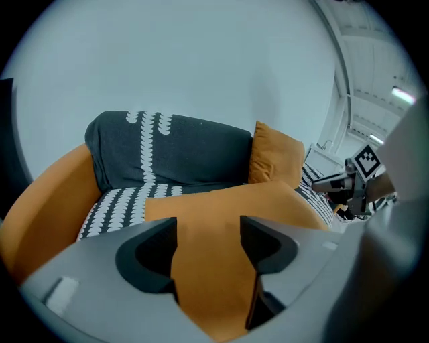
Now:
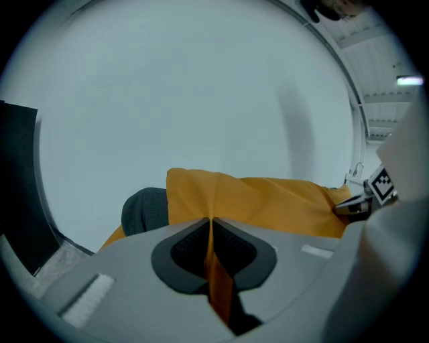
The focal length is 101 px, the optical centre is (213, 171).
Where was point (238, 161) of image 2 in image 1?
[169, 87]
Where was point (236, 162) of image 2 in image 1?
[167, 88]
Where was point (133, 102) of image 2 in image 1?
out of view
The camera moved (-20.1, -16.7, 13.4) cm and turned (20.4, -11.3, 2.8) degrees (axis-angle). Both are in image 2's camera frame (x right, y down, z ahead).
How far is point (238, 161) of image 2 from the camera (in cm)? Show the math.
Match in image 1: (169, 87)
Lens distortion: too large to triangulate
Depth by eye ≈ 33.0 cm
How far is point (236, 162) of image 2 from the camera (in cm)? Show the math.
Match in image 1: (167, 88)
Lens distortion: too large to triangulate
Depth by eye ≈ 32.9 cm
